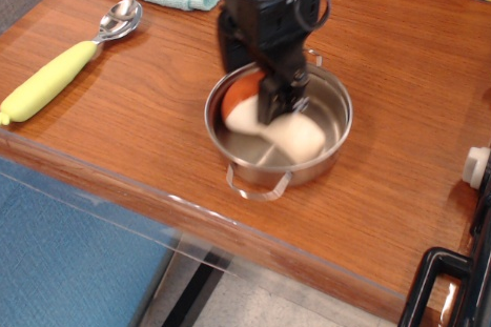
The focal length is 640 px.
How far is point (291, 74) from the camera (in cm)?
38.6
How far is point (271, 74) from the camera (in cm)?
40.4
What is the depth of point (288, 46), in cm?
40.1
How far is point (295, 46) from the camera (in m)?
0.402
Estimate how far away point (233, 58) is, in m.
0.455
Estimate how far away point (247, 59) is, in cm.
46.4
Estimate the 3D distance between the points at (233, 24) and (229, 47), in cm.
1.8
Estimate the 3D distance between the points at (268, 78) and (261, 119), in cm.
4.1
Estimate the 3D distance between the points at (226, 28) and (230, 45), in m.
0.015
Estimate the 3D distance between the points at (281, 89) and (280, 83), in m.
0.007
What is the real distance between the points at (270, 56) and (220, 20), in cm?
6.0
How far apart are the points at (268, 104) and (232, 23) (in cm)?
6.5
